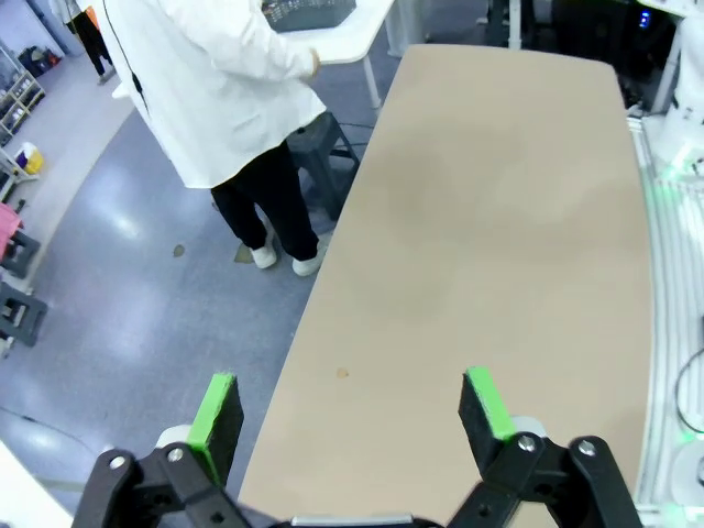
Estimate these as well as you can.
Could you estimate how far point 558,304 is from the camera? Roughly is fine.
23 inches.
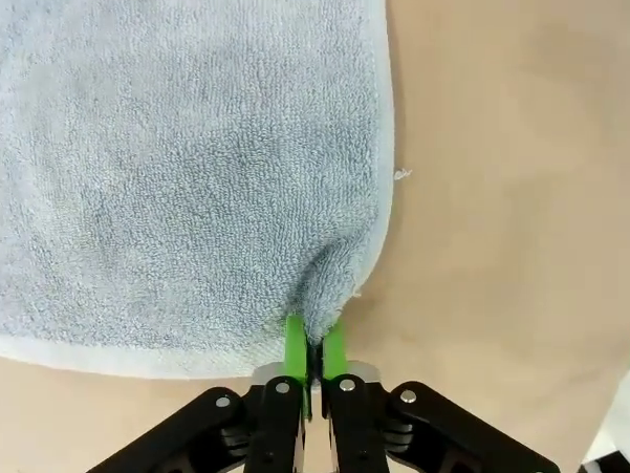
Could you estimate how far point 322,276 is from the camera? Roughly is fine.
6 inches.
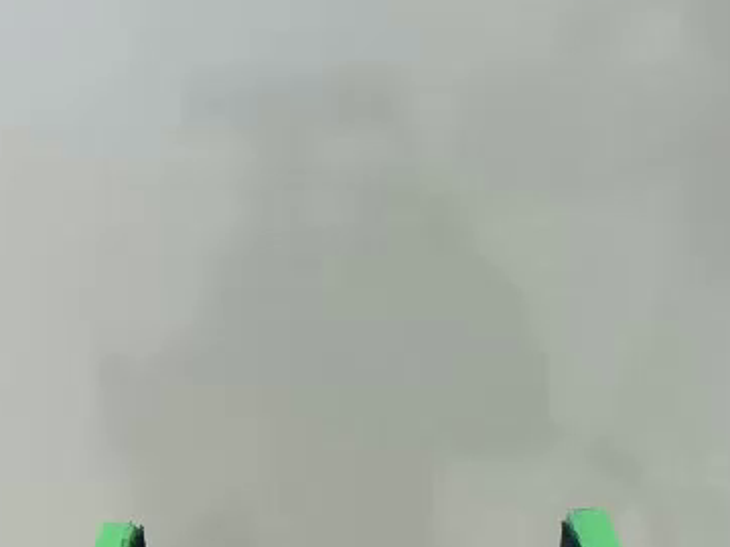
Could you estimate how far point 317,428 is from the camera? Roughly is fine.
10 inches.
